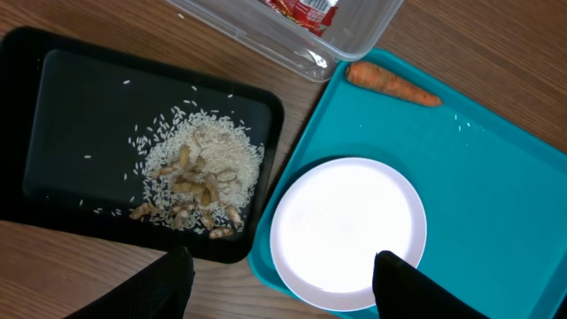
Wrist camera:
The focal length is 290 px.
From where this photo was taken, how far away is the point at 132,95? Roughly 31.0 cm from the viewpoint.
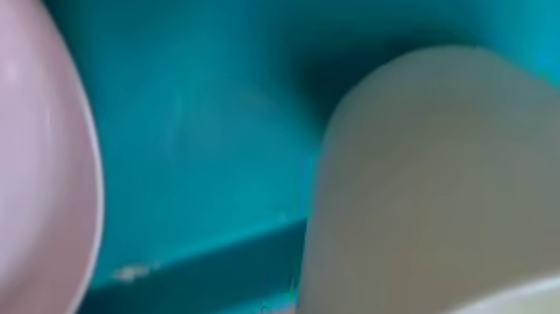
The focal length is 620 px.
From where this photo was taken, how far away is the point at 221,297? Roughly 17.8 cm from the viewpoint.
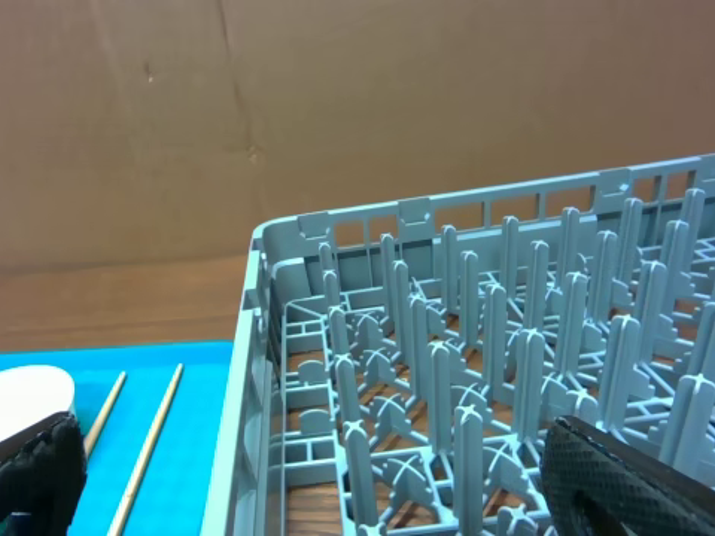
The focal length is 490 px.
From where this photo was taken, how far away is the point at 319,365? Roughly 36.0 cm from the viewpoint.
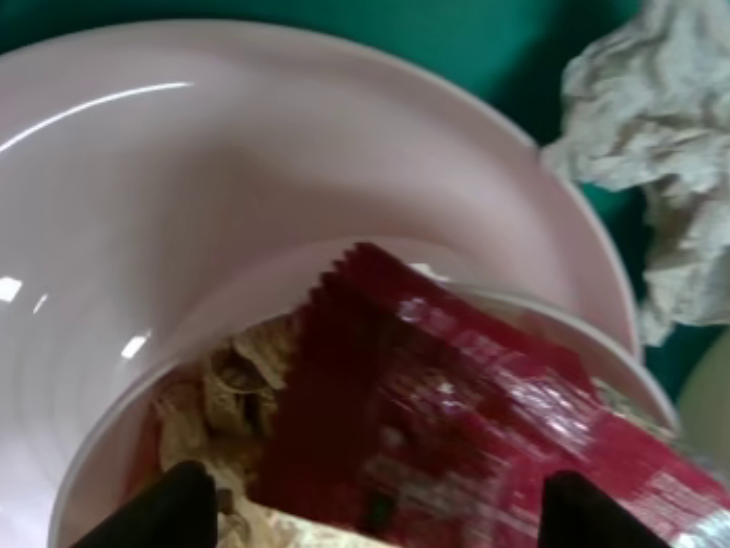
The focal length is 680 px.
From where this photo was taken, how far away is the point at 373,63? Roughly 11.6 cm from the viewpoint.
